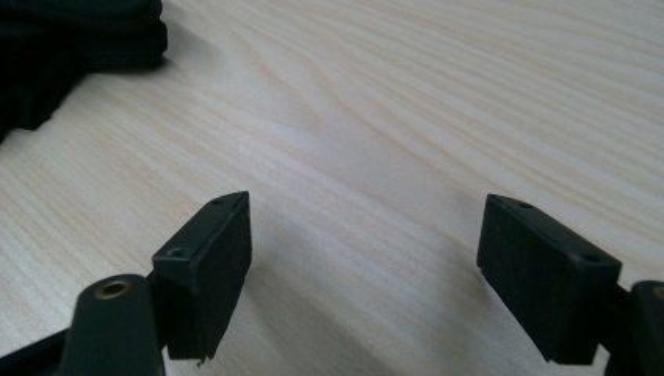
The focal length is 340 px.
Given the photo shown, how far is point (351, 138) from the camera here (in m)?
0.133

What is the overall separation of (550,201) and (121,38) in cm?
17.8

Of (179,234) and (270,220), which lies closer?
(179,234)

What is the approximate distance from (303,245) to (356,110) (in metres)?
0.060

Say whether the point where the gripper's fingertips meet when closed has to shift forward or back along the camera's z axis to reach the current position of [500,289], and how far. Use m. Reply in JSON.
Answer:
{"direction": "back", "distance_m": 0.028}

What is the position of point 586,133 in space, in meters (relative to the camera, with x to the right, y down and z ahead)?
(0.102, -0.022, 0.135)

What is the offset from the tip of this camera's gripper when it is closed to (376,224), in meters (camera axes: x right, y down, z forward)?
(0.007, 0.006, 0.004)

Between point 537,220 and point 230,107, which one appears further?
point 230,107

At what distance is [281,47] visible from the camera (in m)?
0.156

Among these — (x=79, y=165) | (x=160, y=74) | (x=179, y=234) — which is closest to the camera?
(x=179, y=234)

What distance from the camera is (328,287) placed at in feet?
0.348

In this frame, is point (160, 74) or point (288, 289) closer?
point (288, 289)

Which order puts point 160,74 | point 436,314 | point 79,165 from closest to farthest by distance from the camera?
point 436,314
point 79,165
point 160,74

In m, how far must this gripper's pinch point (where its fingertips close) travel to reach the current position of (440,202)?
0.031

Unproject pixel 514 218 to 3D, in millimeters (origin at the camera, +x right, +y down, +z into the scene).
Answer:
(42, 7, 77)

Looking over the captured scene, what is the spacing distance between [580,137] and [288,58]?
125 millimetres

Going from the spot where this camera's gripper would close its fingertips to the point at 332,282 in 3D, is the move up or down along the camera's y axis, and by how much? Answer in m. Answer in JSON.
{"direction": "down", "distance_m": 0.023}

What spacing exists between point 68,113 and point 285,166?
0.306 ft

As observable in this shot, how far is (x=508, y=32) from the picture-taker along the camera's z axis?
0.164 m

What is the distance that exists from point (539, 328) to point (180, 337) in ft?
0.233

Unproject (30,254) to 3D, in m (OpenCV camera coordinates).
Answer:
(-0.098, 0.022, 0.110)

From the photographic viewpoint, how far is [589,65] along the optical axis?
0.154m

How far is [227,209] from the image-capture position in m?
0.078

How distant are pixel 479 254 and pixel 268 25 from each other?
13.7cm

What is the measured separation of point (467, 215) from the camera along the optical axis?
11.8cm

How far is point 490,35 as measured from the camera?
162 mm

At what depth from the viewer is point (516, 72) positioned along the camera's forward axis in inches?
5.94
